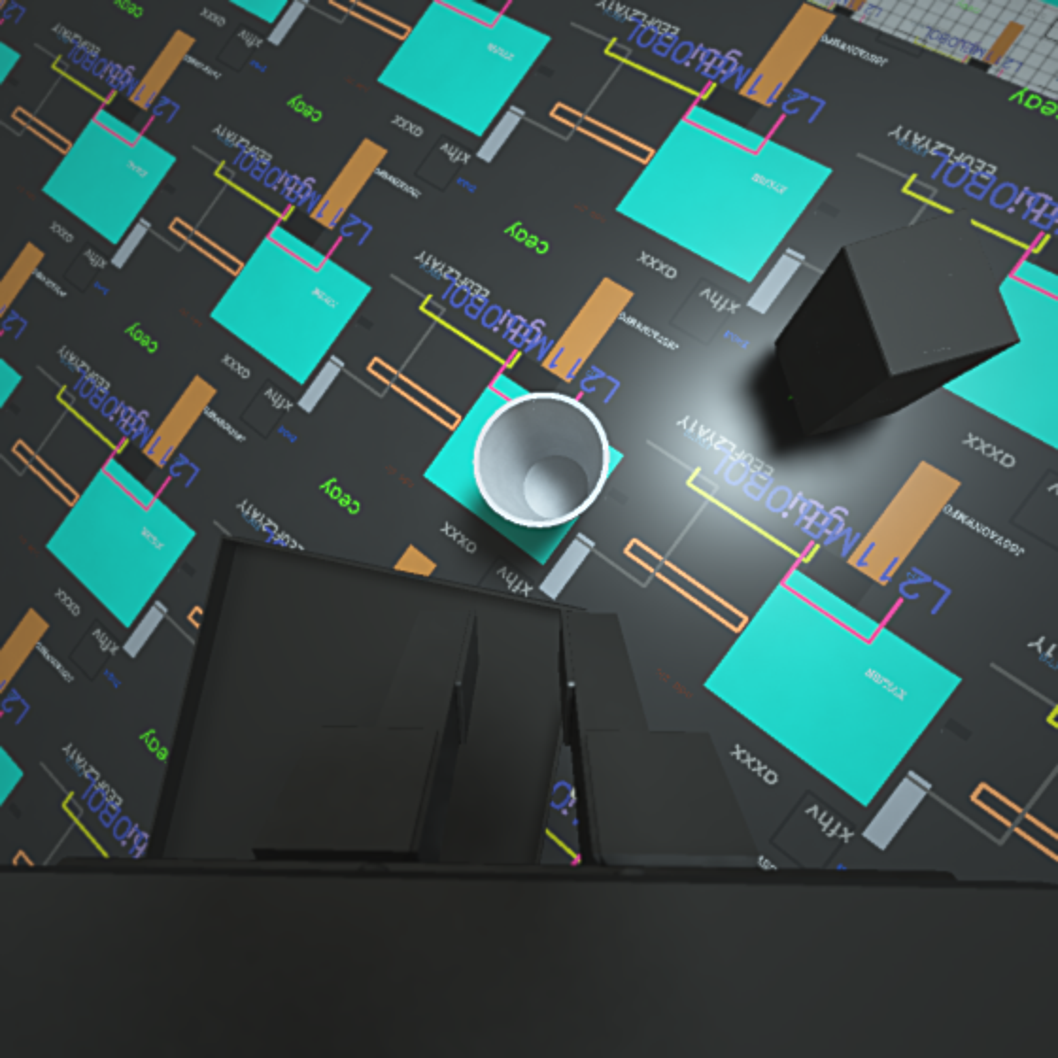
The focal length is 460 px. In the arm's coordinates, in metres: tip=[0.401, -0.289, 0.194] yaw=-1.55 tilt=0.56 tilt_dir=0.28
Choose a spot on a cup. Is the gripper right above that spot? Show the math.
Cup: pixel (541, 460)
Spot straight below the gripper: (572, 600)
Error right in the image ≈ -0.023 m
Error up in the image ≈ 0.104 m
Image right, in the arm's axes = (cos(yaw), sin(yaw)) = (cos(-1.55), sin(-1.55)) = (0.021, -1.000)
Image up, in the arm's axes = (-sin(yaw), cos(yaw)) = (1.000, 0.021)
Move = error right × image right + error up × image up = -0.023 × (0.021, -1.000) + 0.104 × (1.000, 0.021) = (0.104, 0.025) m
Goal = tip + move = (0.401, -0.289) + (0.104, 0.025) = (0.505, -0.264) m
Distance to move = √(0.104² + 0.025²) = 0.107 m
Lined up (within 0.02 m)? 0.107 ≥ 0.02, so no
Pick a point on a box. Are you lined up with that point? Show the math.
Box: pixel (892, 324)
Spot straight below the gripper: (572, 600)
Error right in the image ≈ 0.164 m
Error up in the image ≈ 0.143 m
Image right, in the arm's axes = (cos(yaw), sin(yaw)) = (cos(-1.55), sin(-1.55)) = (0.021, -1.000)
Image up, in the arm's axes = (-sin(yaw), cos(yaw)) = (1.000, 0.021)
Move = error right × image right + error up × image up = 0.164 × (0.021, -1.000) + 0.143 × (1.000, 0.021) = (0.146, -0.161) m
Goal = tip + move = (0.401, -0.289) + (0.146, -0.161) = (0.547, -0.450) m
Distance to move = √(0.146² + (-0.161)²) = 0.217 m
Lined up (within 0.02 m)? 0.217 ≥ 0.02, so no
